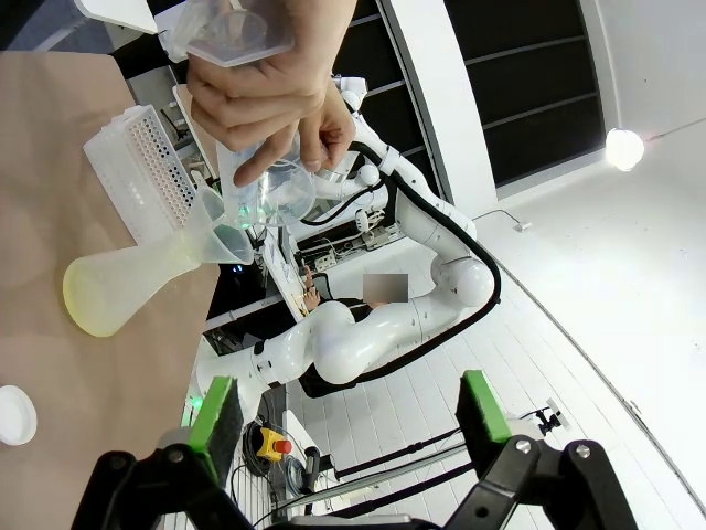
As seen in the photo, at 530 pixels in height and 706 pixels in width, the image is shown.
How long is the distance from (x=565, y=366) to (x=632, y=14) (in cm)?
428.4

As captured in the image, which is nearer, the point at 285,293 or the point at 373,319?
the point at 373,319

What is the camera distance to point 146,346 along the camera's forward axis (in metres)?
0.52

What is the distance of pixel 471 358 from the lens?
3284 millimetres

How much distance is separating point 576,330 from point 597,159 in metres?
3.54

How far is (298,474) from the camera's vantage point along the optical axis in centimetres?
105.5

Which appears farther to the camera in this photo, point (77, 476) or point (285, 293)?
point (285, 293)

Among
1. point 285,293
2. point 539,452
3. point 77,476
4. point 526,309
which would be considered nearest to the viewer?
point 539,452

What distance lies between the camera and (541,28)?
13.672ft

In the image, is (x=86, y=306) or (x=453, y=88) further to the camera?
(x=453, y=88)

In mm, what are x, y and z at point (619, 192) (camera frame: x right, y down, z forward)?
(3462, -1022, 4290)

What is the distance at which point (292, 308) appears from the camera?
2.08 m

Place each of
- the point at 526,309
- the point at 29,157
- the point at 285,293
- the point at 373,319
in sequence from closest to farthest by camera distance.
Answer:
the point at 29,157, the point at 373,319, the point at 285,293, the point at 526,309

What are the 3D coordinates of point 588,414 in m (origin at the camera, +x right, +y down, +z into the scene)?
(1.711, 1.032, 2.407)

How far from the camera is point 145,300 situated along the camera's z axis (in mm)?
426

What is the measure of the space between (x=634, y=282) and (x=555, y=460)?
4.04m

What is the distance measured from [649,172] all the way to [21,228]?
6.19 m

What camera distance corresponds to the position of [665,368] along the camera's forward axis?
7.716 feet

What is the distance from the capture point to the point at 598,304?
3.15 metres

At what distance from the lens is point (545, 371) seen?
287.1 cm

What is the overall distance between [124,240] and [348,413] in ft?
9.92

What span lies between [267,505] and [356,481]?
0.821 feet

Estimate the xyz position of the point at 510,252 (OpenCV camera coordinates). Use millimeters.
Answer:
(1784, -219, 4262)
